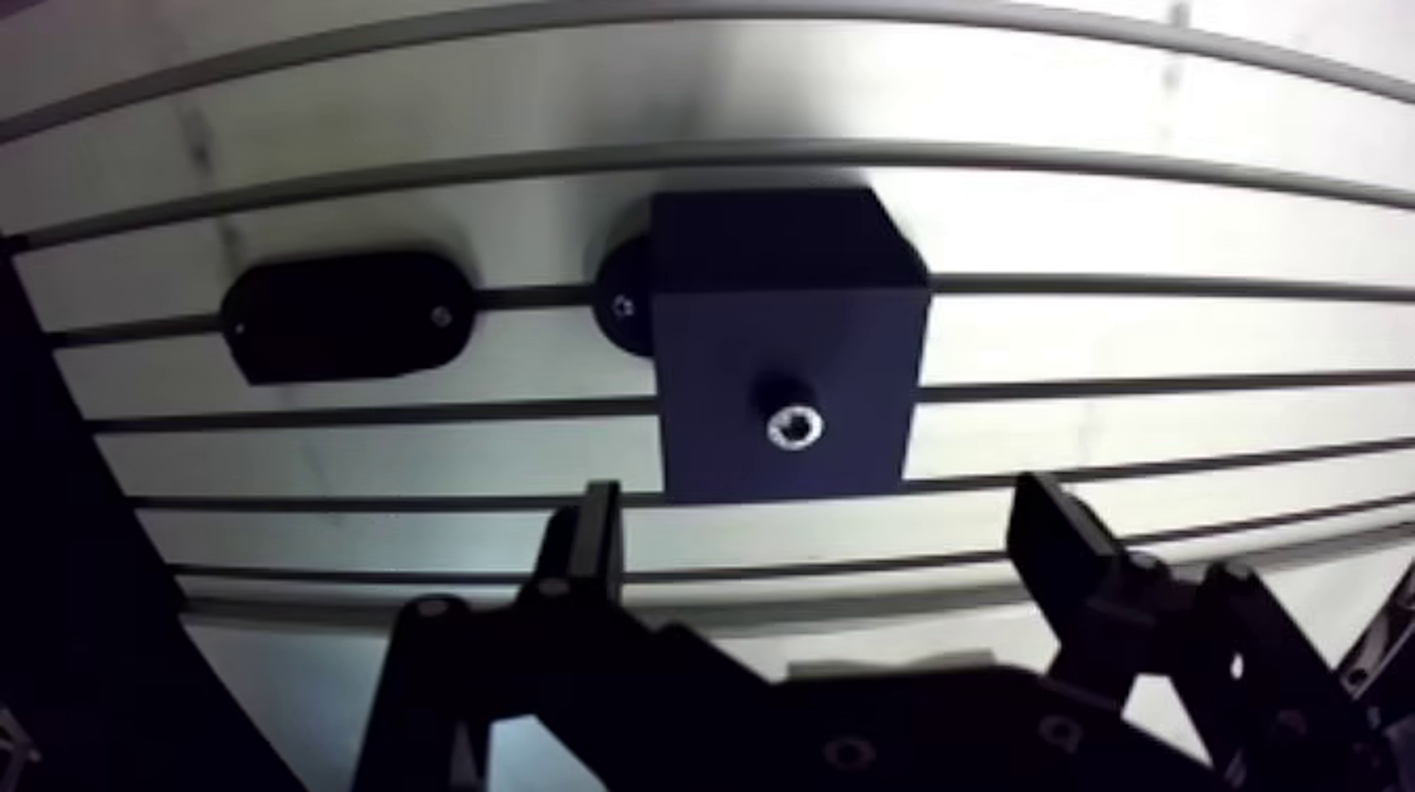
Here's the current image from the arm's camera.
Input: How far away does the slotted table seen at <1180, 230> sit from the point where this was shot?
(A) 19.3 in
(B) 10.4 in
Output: B
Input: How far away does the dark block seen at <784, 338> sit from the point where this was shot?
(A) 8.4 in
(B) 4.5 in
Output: A
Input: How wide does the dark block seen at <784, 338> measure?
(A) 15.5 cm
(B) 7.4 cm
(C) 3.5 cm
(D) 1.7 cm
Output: B
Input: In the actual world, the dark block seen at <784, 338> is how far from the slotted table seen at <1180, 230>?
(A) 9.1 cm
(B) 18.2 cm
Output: B
